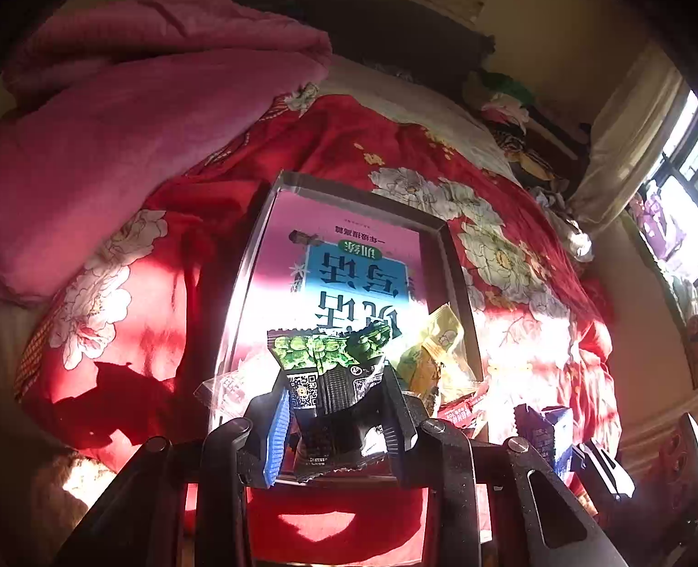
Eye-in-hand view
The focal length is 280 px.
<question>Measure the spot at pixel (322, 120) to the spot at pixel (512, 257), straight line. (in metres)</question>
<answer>Roughly 0.42 m</answer>
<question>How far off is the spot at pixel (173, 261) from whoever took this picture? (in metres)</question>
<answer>Roughly 0.23 m</answer>
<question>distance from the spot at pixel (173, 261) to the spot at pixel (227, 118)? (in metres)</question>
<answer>Roughly 0.24 m</answer>
